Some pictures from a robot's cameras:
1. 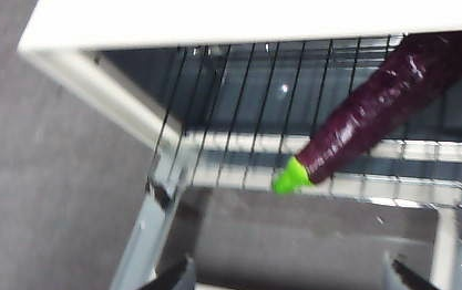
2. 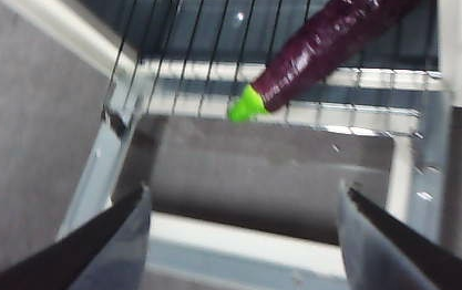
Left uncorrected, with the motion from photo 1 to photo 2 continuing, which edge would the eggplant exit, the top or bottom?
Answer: Top.
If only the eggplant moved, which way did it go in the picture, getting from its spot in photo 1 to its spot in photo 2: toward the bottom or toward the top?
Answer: Toward the top.
